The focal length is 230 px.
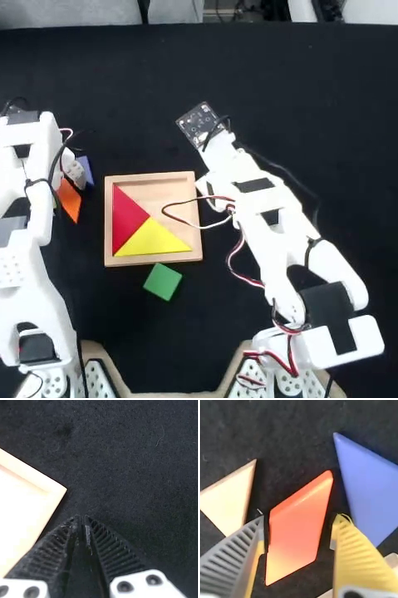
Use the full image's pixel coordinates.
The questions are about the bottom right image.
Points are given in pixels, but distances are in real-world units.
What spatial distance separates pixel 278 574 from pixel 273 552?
19mm

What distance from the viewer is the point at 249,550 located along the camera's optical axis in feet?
0.317

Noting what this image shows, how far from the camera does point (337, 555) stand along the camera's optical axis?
9.6 centimetres

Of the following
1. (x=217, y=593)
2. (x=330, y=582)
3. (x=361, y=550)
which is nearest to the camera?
(x=217, y=593)

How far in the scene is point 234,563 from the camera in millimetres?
89

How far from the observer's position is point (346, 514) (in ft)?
0.369

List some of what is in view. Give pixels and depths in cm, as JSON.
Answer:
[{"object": "orange parallelogram", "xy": [298, 526], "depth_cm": 10.8}, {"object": "blue triangle", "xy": [374, 493], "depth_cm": 9.9}]

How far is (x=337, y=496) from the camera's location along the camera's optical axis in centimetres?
10.8

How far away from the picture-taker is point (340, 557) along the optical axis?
0.095 m

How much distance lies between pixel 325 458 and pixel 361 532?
1.55 inches

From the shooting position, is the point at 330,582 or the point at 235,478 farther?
the point at 330,582

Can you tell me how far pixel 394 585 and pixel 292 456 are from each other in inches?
2.33

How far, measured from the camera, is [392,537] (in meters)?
0.121

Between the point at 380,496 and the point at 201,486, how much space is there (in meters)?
0.078

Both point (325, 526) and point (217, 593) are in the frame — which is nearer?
point (217, 593)

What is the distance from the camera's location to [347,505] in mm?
110

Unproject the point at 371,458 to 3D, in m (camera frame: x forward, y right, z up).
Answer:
(0.090, 0.027, 0.015)

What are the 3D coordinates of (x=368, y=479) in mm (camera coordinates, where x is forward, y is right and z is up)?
(95, 27, 8)
